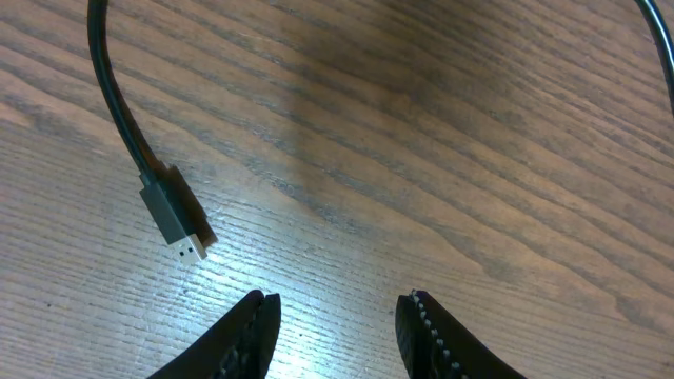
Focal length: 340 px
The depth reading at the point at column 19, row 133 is 0.147 m.
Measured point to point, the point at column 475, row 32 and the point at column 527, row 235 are 0.103 m apart.
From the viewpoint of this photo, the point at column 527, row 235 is 0.175 m away.
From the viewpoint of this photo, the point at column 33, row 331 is 0.162 m away.
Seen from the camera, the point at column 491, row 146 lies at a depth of 0.165 m.
